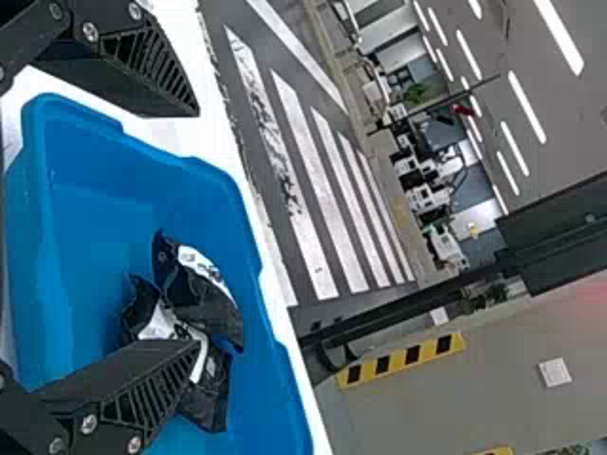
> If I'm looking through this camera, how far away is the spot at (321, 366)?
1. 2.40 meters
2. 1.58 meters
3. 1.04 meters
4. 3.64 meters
1
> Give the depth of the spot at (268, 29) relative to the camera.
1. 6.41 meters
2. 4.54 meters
2
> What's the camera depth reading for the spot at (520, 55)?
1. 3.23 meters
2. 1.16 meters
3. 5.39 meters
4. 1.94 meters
3
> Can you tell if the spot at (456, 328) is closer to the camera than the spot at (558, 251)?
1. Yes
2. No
2
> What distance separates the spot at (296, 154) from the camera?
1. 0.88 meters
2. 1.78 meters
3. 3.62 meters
3
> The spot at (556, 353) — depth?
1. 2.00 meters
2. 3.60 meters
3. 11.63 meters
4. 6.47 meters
1
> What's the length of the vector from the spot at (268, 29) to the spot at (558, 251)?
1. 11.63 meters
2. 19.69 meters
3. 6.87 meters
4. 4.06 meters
4
